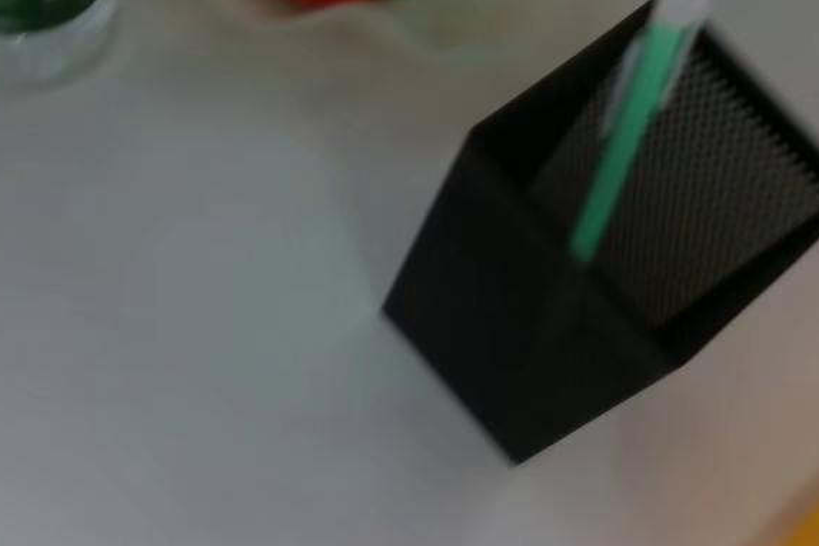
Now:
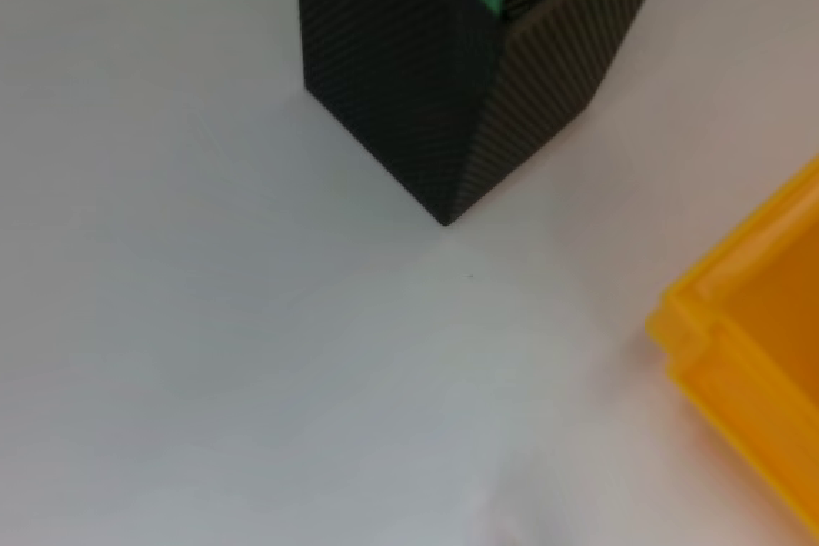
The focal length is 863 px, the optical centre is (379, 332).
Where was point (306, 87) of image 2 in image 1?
[385, 312]
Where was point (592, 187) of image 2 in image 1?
[654, 430]
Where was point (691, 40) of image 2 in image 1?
hidden
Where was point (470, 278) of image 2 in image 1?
[541, 520]
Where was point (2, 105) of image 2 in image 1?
[71, 313]
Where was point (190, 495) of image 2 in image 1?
out of view
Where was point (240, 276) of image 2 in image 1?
[313, 511]
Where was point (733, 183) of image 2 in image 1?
[782, 433]
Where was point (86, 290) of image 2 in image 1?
[154, 523]
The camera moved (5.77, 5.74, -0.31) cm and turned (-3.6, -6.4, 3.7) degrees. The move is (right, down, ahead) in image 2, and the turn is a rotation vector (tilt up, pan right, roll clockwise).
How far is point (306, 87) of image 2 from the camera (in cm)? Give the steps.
Same point in image 1: (385, 312)
Lens distortion: small
Without the rotation = (385, 312) rotated by (3.6, 6.4, -3.7) degrees = (479, 254)
Disparity in x = 479 - 306 = 173 px
Pixels from centre = 479 - 379 = 100 px
Depth = (focal length × move right - pixels from centre × move ahead) / disparity = (863 × 5.77 - 100 × (-0.31)) / 173 = (4979.51 - (-31)) / 173 = 5010.51 / 173 = 29.0 cm
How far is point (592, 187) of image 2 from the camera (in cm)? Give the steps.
Same point in image 1: (654, 430)
Lens distortion: small
Without the rotation = (654, 430) rotated by (3.6, 6.4, -3.7) degrees = (767, 357)
Disparity in x = 767 - 592 = 175 px
Pixels from centre = 767 - 379 = 388 px
Depth = (focal length × move right - pixels from centre × move ahead) / disparity = (863 × 5.77 - 388 × (-0.31)) / 175 = (4979.51 - (-120.28)) / 175 = 5099.79 / 175 = 29.1 cm
